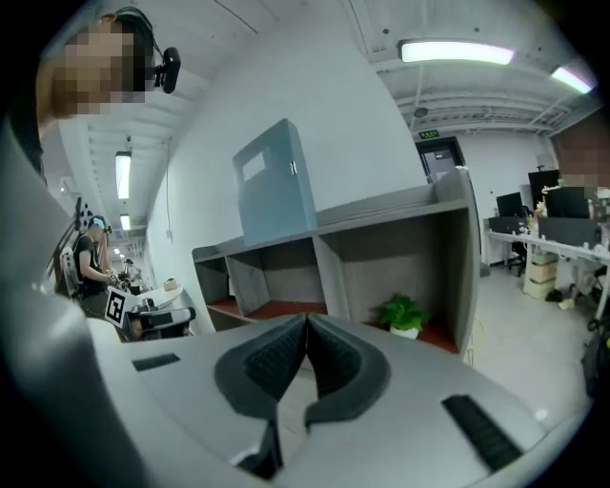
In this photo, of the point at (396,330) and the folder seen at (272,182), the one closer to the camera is the point at (396,330).
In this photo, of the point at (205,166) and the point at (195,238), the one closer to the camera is the point at (205,166).
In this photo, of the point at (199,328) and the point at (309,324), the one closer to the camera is the point at (309,324).
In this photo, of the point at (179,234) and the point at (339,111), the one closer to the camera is the point at (339,111).
